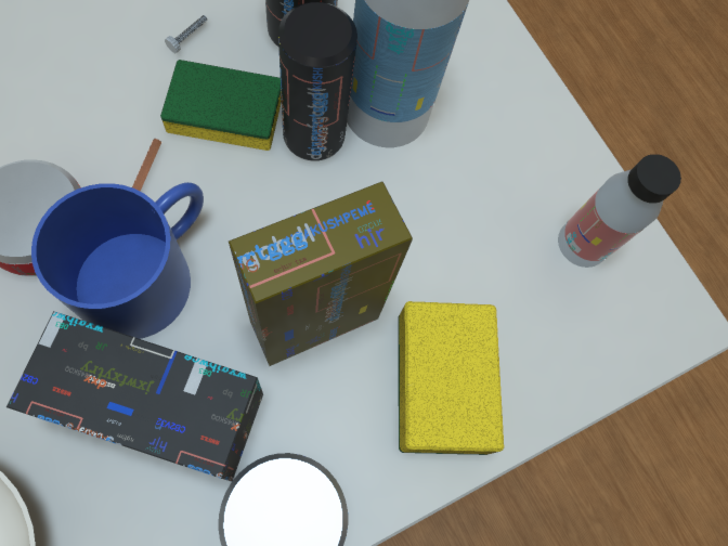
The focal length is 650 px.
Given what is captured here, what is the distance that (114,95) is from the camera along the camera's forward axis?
21.85 inches

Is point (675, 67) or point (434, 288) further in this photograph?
point (675, 67)

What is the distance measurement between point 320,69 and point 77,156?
233 millimetres

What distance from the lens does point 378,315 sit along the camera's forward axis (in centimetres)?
50.0

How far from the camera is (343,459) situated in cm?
47.4

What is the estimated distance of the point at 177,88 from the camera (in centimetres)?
53.4

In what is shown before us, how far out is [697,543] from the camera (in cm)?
114.1

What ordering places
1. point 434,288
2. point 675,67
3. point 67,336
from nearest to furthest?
point 67,336, point 434,288, point 675,67

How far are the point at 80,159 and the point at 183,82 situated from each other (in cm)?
10.5

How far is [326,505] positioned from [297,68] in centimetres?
29.0

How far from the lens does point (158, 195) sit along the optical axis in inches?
20.81

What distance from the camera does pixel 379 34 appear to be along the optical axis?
43.6 cm

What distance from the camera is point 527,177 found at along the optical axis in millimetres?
566

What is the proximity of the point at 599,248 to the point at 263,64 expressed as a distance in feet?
1.069

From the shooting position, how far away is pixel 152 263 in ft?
1.657

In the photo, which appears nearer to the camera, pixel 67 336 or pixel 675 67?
pixel 67 336

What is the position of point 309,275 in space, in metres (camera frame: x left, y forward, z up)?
(0.029, 0.342, -0.001)

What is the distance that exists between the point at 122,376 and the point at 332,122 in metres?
0.238

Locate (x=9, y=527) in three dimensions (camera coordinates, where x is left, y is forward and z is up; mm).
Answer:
(235, 429, -168)

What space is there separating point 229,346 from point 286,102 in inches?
7.41

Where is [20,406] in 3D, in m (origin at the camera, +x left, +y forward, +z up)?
(0.210, 0.396, -0.082)

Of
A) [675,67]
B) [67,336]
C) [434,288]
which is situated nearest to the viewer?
[67,336]
